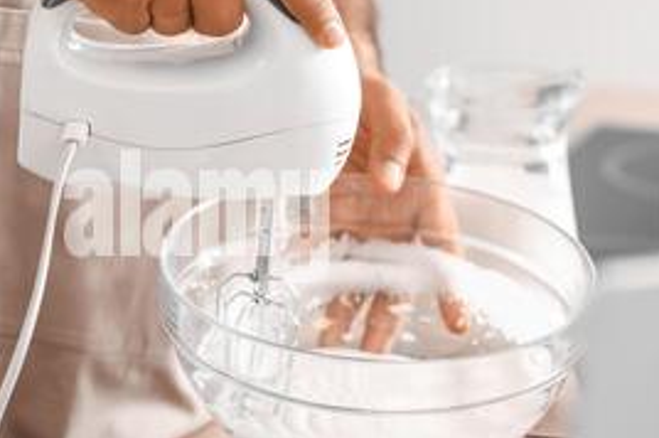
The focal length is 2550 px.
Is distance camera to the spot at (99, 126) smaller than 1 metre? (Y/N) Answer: N.
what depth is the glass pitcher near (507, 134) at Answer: Roughly 1.77 metres.
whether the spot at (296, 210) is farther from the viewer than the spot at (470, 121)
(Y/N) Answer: N.
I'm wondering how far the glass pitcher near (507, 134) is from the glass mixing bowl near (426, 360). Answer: Roughly 0.38 metres.
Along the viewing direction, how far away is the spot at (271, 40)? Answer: Roughly 1.34 metres.
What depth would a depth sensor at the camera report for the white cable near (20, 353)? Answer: Roughly 1.40 metres.
